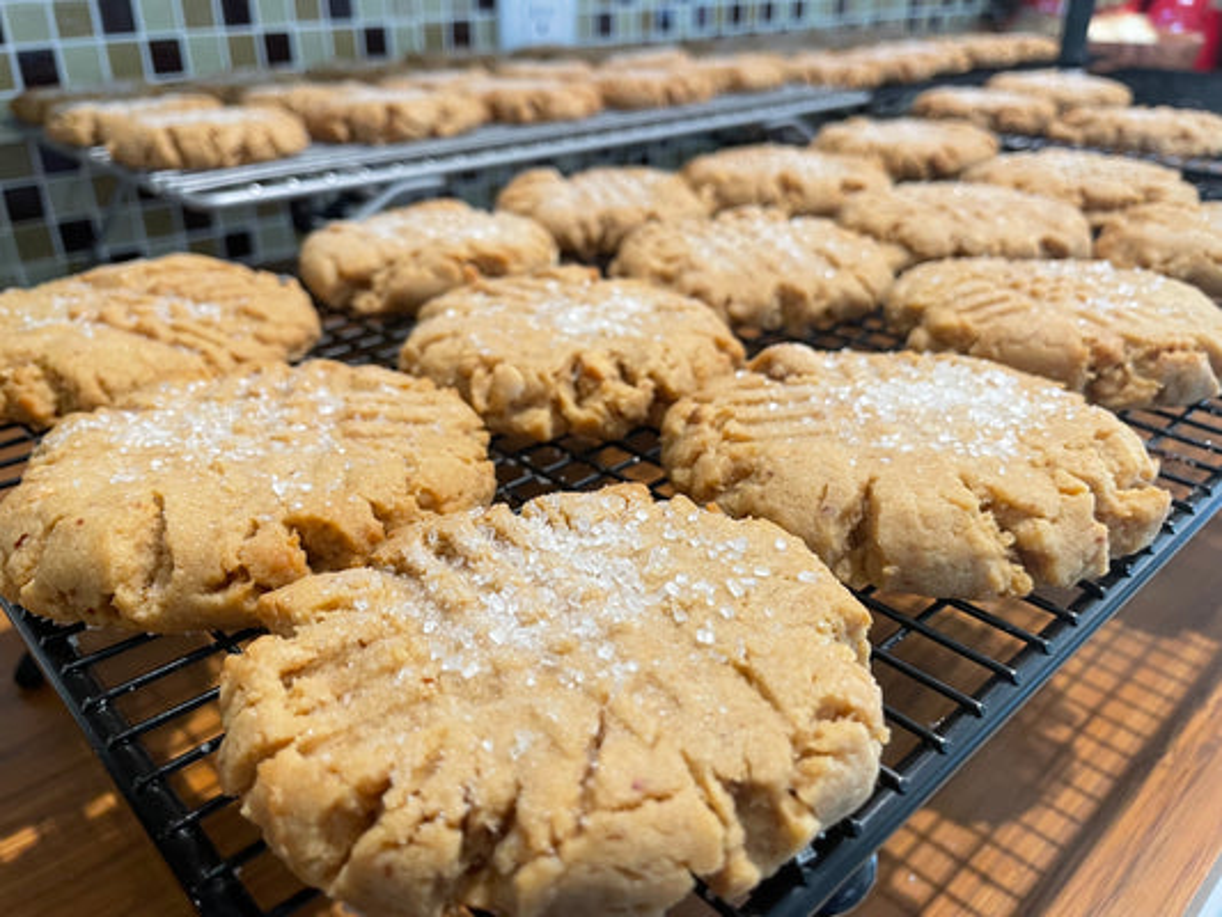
Query: What depth would a depth sensor at the camera report for the golden brown cookie at (920,468)?
Options: 0.03 metres | 0.05 metres | 0.20 metres | 0.10 metres
Result: 0.20 metres
Query: Guess how far the spot at (1044,539) is from the lens.
Options: 0.02 metres | 0.09 metres | 0.19 metres | 0.04 metres
Result: 0.19 metres
Query: Which of the spot at (1007,549) and the spot at (599,333) is at the greater distance from the camera?
Options: the spot at (599,333) | the spot at (1007,549)
Result: the spot at (599,333)
Query: Let me know whether the spot at (1069,764) is farther from the camera than 0.1 metres.
Options: No | Yes
Result: Yes
